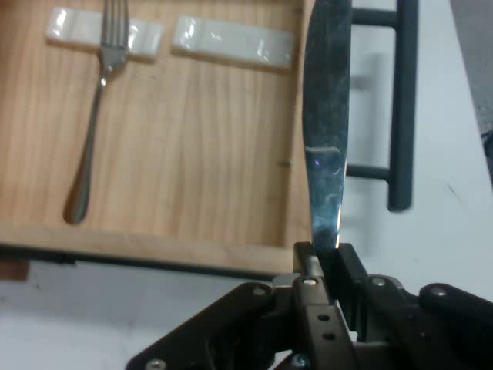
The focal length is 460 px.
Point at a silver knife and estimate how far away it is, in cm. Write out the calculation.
Position in the image: (327, 52)
Edge pixels: (303, 137), (347, 138)
Size in pixels = sqrt((347 - 303)^2 + (138 - 137)^2) = 44 px
Actual size ≈ 1.6 cm
Distance from the camera = focal length * actual size / size in pixels = 460 * 1.6 / 44 = 16.7 cm
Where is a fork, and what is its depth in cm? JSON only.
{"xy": [113, 50], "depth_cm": 43.6}
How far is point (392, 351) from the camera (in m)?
0.11
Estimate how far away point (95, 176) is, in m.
0.42
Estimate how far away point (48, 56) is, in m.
0.46
